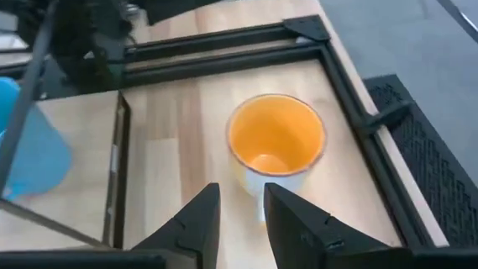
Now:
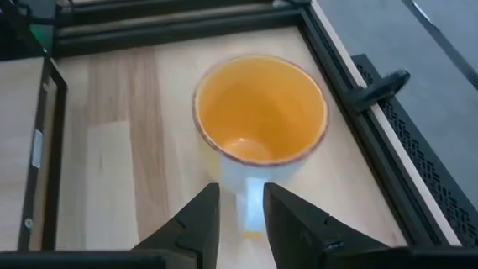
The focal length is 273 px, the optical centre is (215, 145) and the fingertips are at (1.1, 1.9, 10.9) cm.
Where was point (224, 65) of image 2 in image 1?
[250, 102]
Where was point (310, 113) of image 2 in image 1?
[314, 139]
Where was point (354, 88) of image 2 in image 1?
[363, 115]
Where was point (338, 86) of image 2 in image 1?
[350, 112]
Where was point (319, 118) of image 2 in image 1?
[317, 143]
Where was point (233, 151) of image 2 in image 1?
[256, 165]
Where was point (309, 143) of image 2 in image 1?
[309, 161]
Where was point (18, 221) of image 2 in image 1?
[104, 209]
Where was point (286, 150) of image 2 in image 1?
[296, 165]
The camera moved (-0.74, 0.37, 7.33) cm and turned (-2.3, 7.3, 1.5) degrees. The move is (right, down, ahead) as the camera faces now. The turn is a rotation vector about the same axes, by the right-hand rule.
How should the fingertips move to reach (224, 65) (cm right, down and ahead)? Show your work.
Same point in image 1: (250, 102)
Lens distortion: small
Corrected for the turn = (250, 102) rotated by (2.3, -7.3, -1.5) degrees = (214, 91)
Disparity in y = 91 - 65 = 26 px
Pixels from centre = 91 - 145 = -54 px
Depth = (focal length · move down - pixels from centre · move ahead) / disparity = (273 · 0.37 - (-54) · 7.33) / 26 = (101.01 - (-395.82)) / 26 = 496.83 / 26 = 19.1 cm
Right of the camera = (x - centre x) · depth / focal length = (224 - 215) · 19.1 / 273 = 0.6 cm
Down from the camera = (y - centre y) · depth / focal length = (65 - 145) · 19.1 / 273 = -5.6 cm
From the fingertips = (right, down, depth) - fingertips = (0.6, -5.6, 19.1) - (1.1, 1.9, 10.9) = (-0.5, -7.5, 8.2) cm
If I closed now, would that point be between the fingertips? no
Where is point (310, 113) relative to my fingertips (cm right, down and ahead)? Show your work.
Same point in image 1: (314, 139)
Lens distortion: small
Corrected for the turn = (314, 139) rotated by (2.3, -7.3, -1.5) degrees = (276, 126)
Disparity in x = 276 - 310 = -34 px
Pixels from centre = 276 - 215 = 61 px
Depth = (focal length · move right - pixels from centre · move ahead) / disparity = (273 · (-0.74) - 61 · 7.33) / (-34) = (-202.02 - 447.13) / (-34) = -649.15 / (-34) = 19.1 cm
Right of the camera = (x - centre x) · depth / focal length = (310 - 215) · 19.1 / 273 = 6.6 cm
Down from the camera = (y - centre y) · depth / focal length = (113 - 145) · 19.1 / 273 = -2.2 cm
From the fingertips = (right, down, depth) - fingertips = (6.6, -2.2, 19.1) - (1.1, 1.9, 10.9) = (5.5, -4.1, 8.2) cm
If I closed now, would that point be between the fingertips? no
